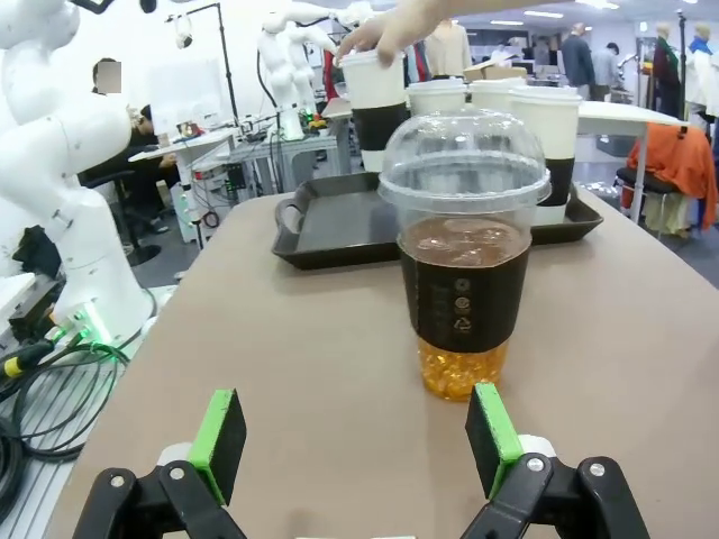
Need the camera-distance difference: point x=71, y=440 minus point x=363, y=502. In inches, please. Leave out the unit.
8.2
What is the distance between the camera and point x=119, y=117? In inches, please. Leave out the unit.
20.7
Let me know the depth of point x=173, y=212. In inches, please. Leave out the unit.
134.2
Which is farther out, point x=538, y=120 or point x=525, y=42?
point x=525, y=42
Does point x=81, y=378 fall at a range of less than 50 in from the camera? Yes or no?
Yes
